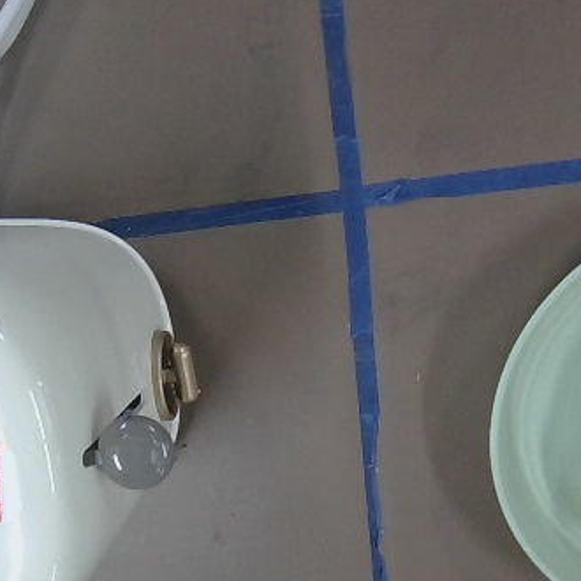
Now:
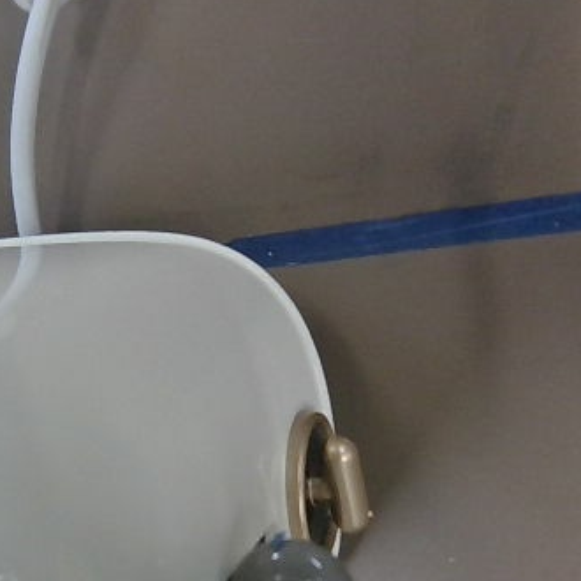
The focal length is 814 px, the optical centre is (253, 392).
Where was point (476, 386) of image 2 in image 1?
[259, 310]
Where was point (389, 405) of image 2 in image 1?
[207, 325]
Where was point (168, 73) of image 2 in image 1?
[58, 112]
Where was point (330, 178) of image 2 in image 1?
[166, 182]
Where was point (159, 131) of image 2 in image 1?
[53, 149]
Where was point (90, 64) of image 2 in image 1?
[4, 103]
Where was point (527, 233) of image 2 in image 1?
[283, 217]
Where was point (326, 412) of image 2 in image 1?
[170, 331]
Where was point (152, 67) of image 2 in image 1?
[47, 108]
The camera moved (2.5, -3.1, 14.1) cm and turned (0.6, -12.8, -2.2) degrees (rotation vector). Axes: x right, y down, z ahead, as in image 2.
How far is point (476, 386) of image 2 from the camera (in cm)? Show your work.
Match in image 1: (259, 310)
Lens distortion: small
Without the rotation = (259, 310) rotated by (-0.6, 12.8, 2.2) degrees = (447, 320)
Parallax in y = 320 - 386 = -66 px
Pixels from centre = 320 - 392 = -72 px
Depth = (focal length × move down - pixels from centre × move ahead) / parallax = (814 × (-3.1) - (-72) × 14.1) / (-66) = (-2523.4 - (-1015.2)) / (-66) = -1508.2 / (-66) = 22.9 cm
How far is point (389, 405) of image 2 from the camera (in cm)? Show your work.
Match in image 1: (207, 325)
Lens distortion: small
Without the rotation = (207, 325) rotated by (-0.6, 12.8, 2.2) degrees = (393, 335)
Parallax in y = 335 - 405 = -70 px
Pixels from centre = 335 - 392 = -57 px
Depth = (focal length × move down - pixels from centre × move ahead) / parallax = (814 × (-3.1) - (-57) × 14.1) / (-70) = (-2523.4 - (-803.7)) / (-70) = -1719.7 / (-70) = 24.6 cm
